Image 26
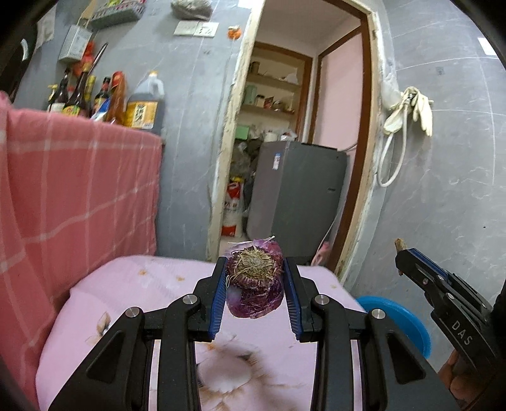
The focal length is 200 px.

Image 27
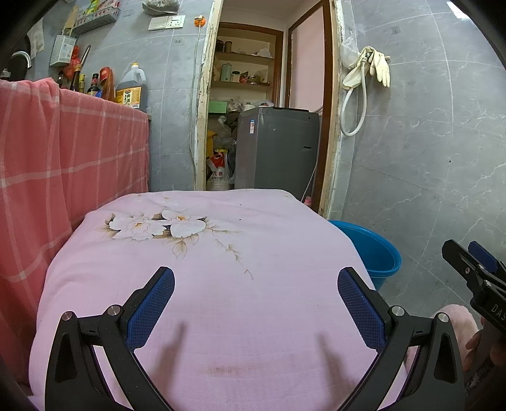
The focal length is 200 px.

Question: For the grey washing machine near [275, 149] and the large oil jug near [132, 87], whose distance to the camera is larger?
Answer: The grey washing machine.

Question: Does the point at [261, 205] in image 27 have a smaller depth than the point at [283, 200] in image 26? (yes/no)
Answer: Yes.

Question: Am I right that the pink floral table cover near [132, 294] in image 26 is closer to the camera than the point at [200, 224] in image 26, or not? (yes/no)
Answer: Yes.

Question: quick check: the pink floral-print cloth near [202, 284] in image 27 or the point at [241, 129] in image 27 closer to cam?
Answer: The pink floral-print cloth near [202, 284] in image 27.

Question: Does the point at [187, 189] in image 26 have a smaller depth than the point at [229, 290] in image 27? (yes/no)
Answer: No.

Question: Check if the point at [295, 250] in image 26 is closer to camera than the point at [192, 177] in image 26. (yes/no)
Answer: No.

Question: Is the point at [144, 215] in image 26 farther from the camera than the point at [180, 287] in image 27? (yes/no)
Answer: Yes.

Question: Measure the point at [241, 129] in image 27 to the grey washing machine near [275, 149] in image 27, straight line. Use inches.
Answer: About 15.5 in.

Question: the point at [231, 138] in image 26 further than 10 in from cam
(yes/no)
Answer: Yes.

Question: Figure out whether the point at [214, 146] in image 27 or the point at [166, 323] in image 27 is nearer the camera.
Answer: The point at [166, 323] in image 27.

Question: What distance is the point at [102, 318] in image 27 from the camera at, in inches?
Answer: About 2.1 in.

